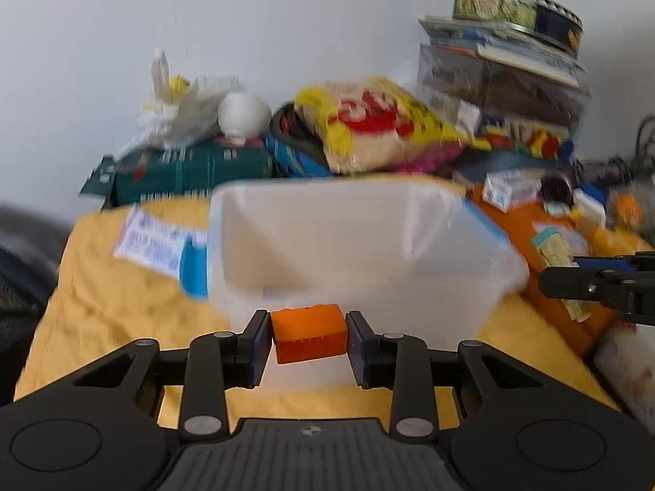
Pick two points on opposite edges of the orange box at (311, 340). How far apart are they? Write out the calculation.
Real size ~ 2.2 cm
Edges: (306, 307), (314, 359)
Size in the image = sqrt((314 - 306)**2 + (359 - 307)**2) = 53 px
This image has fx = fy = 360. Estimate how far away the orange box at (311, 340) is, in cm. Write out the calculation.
Depth = focal length * real size / size in the image = 360 * 2.2 / 53 = 14.9 cm
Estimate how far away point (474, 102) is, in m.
0.53
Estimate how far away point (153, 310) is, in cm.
37.1
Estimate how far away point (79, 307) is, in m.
0.35
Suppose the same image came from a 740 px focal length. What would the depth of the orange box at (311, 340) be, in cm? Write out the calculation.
Depth = focal length * real size / size in the image = 740 * 2.2 / 53 = 30.7 cm
